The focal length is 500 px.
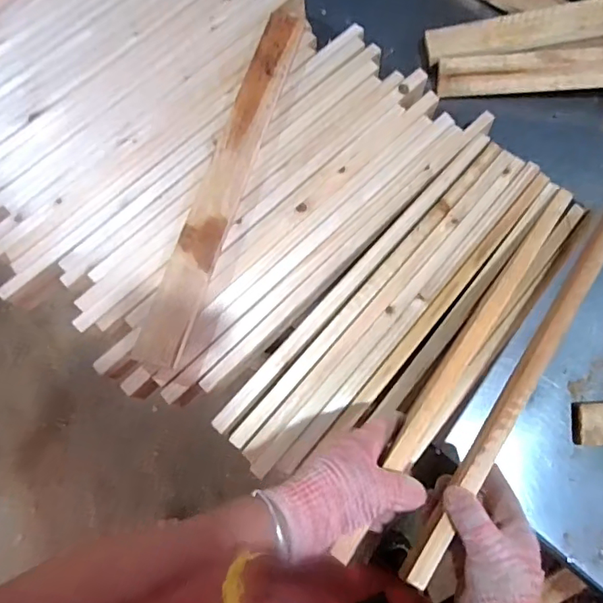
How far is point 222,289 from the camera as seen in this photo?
1.943 feet

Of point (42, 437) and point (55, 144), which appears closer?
point (55, 144)

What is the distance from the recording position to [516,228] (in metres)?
0.614

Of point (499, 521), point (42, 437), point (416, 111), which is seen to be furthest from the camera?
point (42, 437)

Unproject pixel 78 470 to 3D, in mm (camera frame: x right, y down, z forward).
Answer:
(-593, 453, 1350)

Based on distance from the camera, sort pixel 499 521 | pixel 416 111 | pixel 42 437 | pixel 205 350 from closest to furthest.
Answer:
pixel 499 521 → pixel 205 350 → pixel 416 111 → pixel 42 437

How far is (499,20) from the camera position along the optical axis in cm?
70.9

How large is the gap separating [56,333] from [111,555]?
117.5 cm

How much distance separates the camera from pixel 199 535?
373 mm

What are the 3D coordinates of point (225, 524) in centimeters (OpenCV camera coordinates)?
(-5.7, 16.9, 37.4)

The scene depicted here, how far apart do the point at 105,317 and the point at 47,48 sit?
1.280 ft

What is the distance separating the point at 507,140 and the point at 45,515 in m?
1.407

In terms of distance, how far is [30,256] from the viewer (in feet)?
2.047

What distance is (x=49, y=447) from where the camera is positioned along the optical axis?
54.22 inches

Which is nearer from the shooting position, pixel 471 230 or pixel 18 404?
pixel 471 230

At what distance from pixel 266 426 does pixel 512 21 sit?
0.654m

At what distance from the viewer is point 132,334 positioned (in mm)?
584

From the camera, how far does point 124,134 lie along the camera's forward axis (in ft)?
2.186

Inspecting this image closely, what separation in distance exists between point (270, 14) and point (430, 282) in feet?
1.444

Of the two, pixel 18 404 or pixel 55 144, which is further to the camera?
pixel 18 404

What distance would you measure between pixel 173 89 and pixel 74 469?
42.46 inches

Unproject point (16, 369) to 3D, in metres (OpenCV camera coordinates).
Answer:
(-0.786, 0.190, 1.426)

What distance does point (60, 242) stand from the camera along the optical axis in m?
0.628
